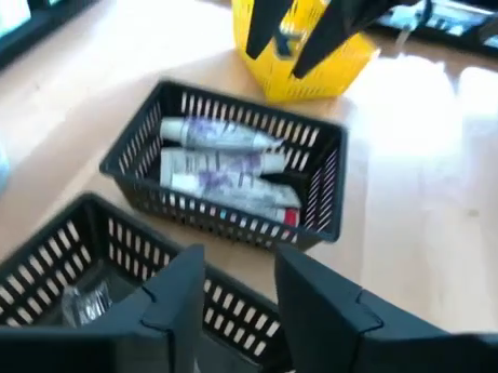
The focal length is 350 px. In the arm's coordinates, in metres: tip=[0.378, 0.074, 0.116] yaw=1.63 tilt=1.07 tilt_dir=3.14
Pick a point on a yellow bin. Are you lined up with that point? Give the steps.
Yellow bin: at (326, 81)
Spot straight below the gripper: (202, 369)
Offset right in the picture ≈ 0.125 m
Offset up in the picture ≈ 0.271 m
Picture right, in the arm's axes = (cos(yaw), sin(yaw)) = (cos(1.63), sin(1.63)) = (-0.059, 0.998)
Picture up, in the arm's axes = (-sin(yaw), cos(yaw)) = (-0.998, -0.059)
Move = offset right × picture right + offset up × picture up = 0.125 × (-0.059, 0.998) + 0.271 × (-0.998, -0.059) = (-0.278, 0.109) m
Goal = tip + move = (0.378, 0.074) + (-0.278, 0.109) = (0.100, 0.183) m
Length of the move = √((-0.278)² + 0.109²) = 0.299 m
Lined up (within 0.02 m)? 0.299 ≥ 0.02, so no
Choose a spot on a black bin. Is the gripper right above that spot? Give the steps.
Black bin: at (314, 146)
Spot straight below the gripper: (202, 369)
Offset right in the picture ≈ 0.088 m
Offset up in the picture ≈ 0.161 m
Picture right, in the arm's axes = (cos(yaw), sin(yaw)) = (cos(1.63), sin(1.63)) = (-0.059, 0.998)
Picture up, in the arm's axes = (-sin(yaw), cos(yaw)) = (-0.998, -0.059)
Move = offset right × picture right + offset up × picture up = 0.088 × (-0.059, 0.998) + 0.161 × (-0.998, -0.059) = (-0.166, 0.078) m
Goal = tip + move = (0.378, 0.074) + (-0.166, 0.078) = (0.212, 0.152) m
Length of the move = √((-0.166)² + 0.078²) = 0.183 m
Lined up (within 0.02 m)? 0.183 ≥ 0.02, so no
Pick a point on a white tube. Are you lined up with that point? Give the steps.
White tube: at (199, 133)
Spot straight below the gripper: (202, 369)
Offset right in the picture ≈ -0.006 m
Offset up in the picture ≈ 0.171 m
Picture right, in the arm's axes = (cos(yaw), sin(yaw)) = (cos(1.63), sin(1.63)) = (-0.059, 0.998)
Picture up, in the arm's axes = (-sin(yaw), cos(yaw)) = (-0.998, -0.059)
Move = offset right × picture right + offset up × picture up = -0.006 × (-0.059, 0.998) + 0.171 × (-0.998, -0.059) = (-0.170, -0.016) m
Goal = tip + move = (0.378, 0.074) + (-0.170, -0.016) = (0.208, 0.058) m
Length of the move = √((-0.170)² + (-0.016)²) = 0.171 m
Lined up (within 0.02 m)? 0.171 ≥ 0.02, so no
